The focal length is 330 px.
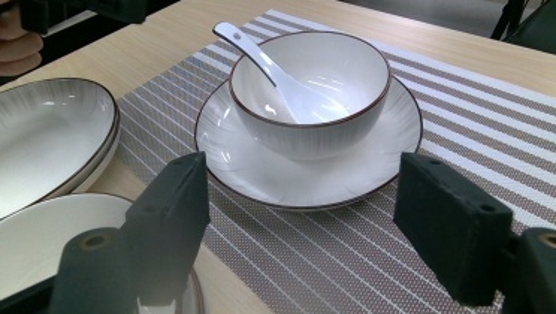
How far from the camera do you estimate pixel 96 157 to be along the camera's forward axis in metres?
0.25

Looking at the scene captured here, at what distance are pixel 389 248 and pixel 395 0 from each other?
201.0 cm

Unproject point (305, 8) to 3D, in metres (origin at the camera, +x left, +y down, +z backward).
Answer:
(-0.040, -0.216, -0.468)

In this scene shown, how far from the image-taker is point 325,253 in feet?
0.72

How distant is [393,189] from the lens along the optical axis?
246mm

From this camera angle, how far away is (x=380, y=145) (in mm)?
271

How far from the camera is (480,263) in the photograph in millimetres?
69

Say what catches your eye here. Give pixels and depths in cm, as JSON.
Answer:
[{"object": "white saucer plate", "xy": [310, 177], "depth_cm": 25.5}, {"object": "white spoon", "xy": [257, 57], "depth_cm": 25.0}, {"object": "white bowl", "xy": [323, 79], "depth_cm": 27.2}]

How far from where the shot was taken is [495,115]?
0.29 m

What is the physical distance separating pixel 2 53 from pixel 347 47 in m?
0.27

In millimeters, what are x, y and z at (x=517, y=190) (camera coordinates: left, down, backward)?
(-173, 24, -235)

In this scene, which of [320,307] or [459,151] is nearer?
[320,307]

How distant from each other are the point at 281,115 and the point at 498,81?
0.743 ft

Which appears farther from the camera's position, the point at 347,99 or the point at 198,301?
the point at 347,99

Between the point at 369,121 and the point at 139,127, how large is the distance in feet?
0.76

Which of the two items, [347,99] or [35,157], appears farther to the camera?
[35,157]

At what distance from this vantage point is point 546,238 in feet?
0.20

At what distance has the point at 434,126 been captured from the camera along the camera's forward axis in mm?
285
